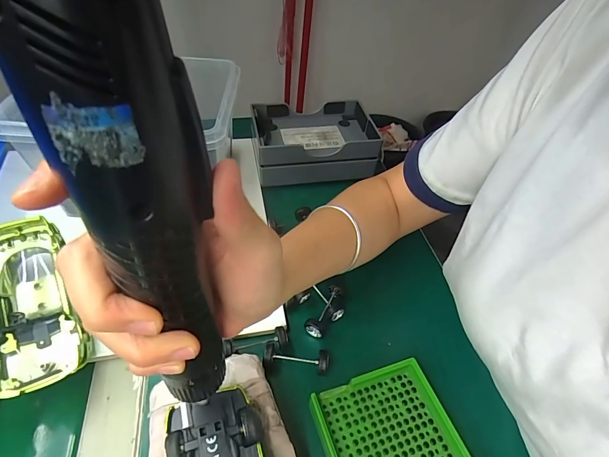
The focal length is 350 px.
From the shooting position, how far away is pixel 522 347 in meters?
0.213

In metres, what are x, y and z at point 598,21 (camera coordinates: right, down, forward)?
(0.151, -0.106, 0.181)

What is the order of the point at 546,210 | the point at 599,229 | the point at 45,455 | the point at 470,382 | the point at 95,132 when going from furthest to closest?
the point at 470,382, the point at 45,455, the point at 546,210, the point at 599,229, the point at 95,132

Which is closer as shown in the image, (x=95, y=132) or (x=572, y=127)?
(x=95, y=132)

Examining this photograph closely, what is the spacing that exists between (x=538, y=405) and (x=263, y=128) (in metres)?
0.394

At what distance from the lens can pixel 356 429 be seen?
10.16 inches

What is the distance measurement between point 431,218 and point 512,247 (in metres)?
0.128

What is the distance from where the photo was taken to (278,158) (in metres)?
0.417

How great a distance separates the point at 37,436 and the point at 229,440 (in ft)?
0.506

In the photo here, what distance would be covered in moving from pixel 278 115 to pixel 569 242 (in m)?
0.378

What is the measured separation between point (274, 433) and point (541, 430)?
164 millimetres

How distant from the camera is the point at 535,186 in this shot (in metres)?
0.209

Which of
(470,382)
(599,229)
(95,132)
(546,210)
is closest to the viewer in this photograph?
(95,132)

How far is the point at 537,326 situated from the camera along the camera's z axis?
0.205 metres

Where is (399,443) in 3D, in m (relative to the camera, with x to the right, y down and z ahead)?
(0.068, 0.155, 0.253)

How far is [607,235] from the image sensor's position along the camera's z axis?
17.3 cm

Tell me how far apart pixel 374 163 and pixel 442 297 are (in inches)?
7.33

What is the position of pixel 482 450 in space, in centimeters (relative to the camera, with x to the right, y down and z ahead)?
(13.9, 17.3, 27.4)

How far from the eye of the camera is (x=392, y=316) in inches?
13.60

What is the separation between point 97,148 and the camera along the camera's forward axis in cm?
8.6

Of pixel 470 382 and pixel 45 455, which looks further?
pixel 470 382

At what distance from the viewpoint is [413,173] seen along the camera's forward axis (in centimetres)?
30.5

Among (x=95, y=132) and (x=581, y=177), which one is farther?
(x=581, y=177)
